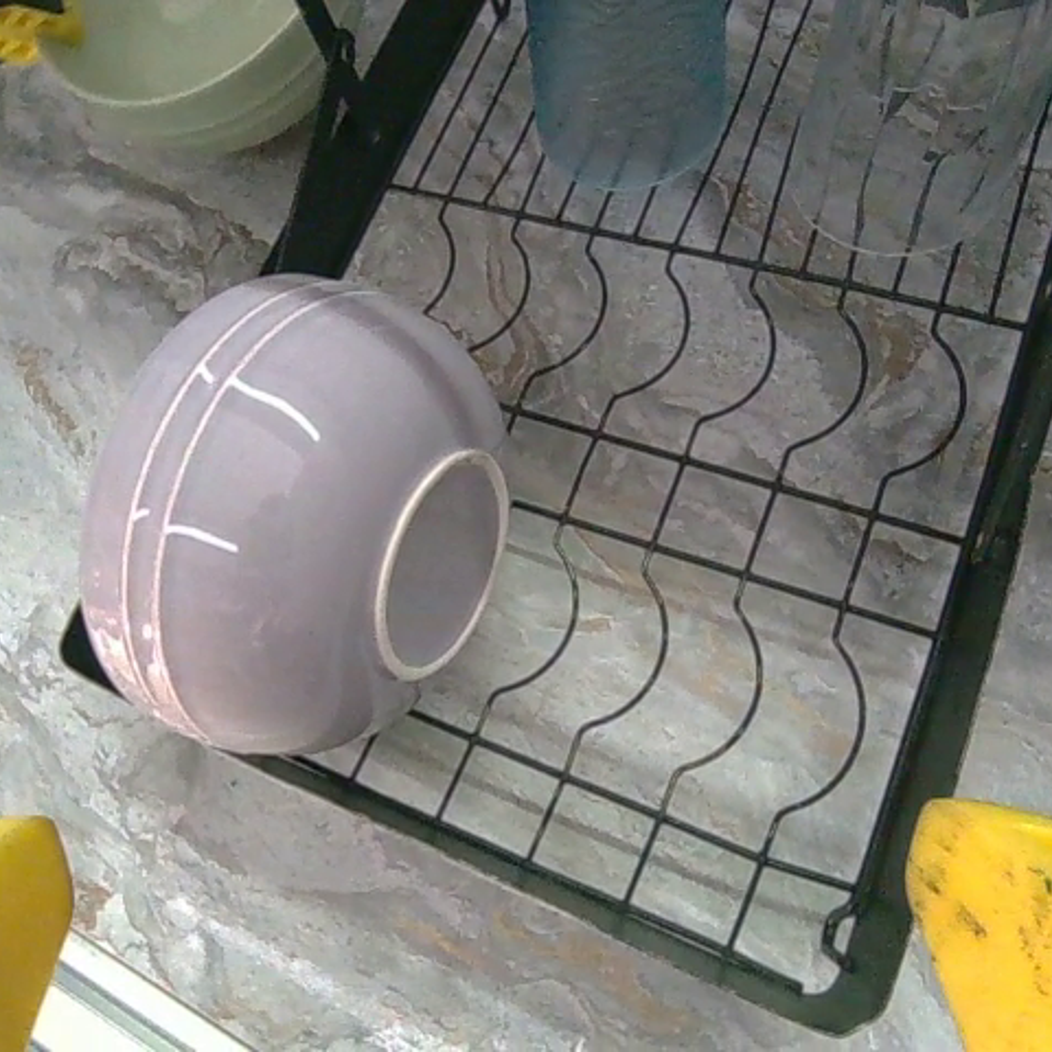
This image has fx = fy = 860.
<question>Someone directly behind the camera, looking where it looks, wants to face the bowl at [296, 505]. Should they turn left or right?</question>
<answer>Left.</answer>
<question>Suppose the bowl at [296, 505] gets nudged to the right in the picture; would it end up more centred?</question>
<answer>Yes.</answer>
